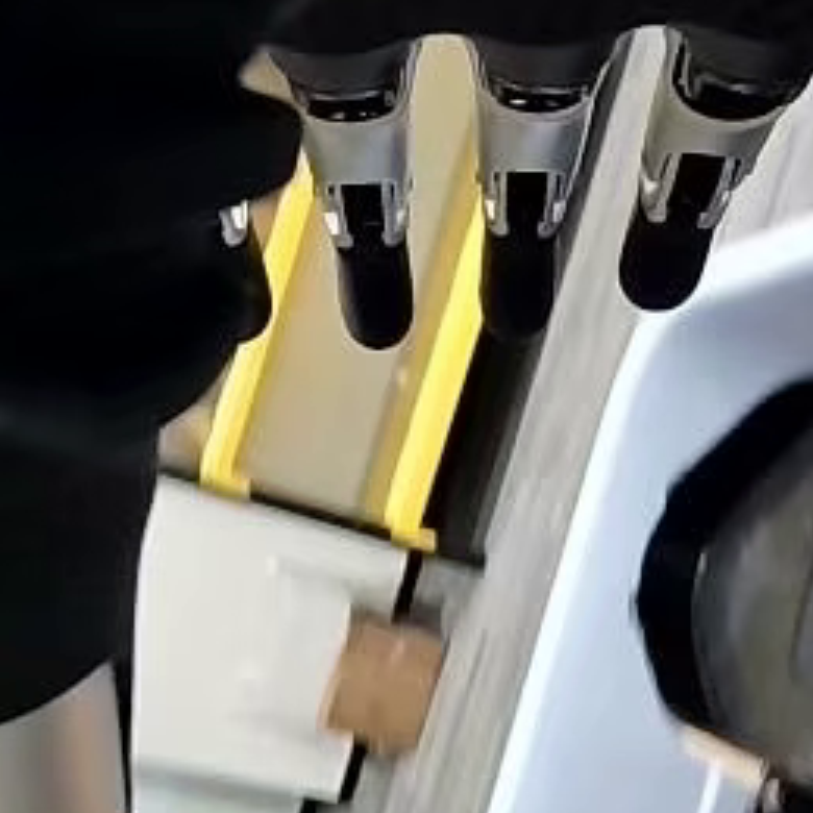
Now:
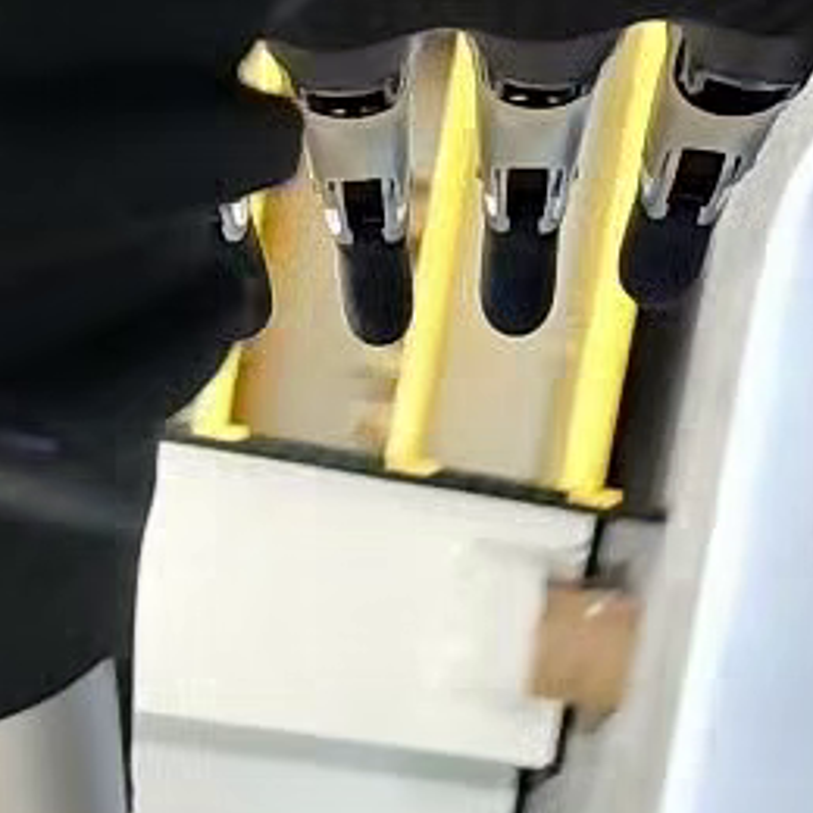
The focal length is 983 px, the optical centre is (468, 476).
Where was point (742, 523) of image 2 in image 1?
[551, 702]
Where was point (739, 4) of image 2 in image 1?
on the gripper
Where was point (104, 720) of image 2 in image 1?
on the gripper
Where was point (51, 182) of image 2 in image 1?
on the gripper
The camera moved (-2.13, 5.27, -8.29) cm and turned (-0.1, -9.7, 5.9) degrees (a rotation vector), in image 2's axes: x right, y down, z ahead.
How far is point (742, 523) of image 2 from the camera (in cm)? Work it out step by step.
Same point in image 1: (551, 702)
Lens distortion: small
With the camera's turn undone = (551, 702) rotated by (0.1, 9.7, -5.9) degrees = (746, 688)
Parallax in y = 688 - 523 = 165 px
Pixels from centre = 688 - 476 = 212 px
Depth = (focal length * move down - pixels from centre * move ahead) / parallax = (983 * 5.27 - 212 * (-8.29)) / 165 = (5180.41 - (-1757.48)) / 165 = 6937.89 / 165 = 42.0 cm
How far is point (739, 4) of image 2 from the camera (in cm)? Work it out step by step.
Same point in image 1: it moves with the camera, so can't triangulate
Depth by eye: about 8.4 cm
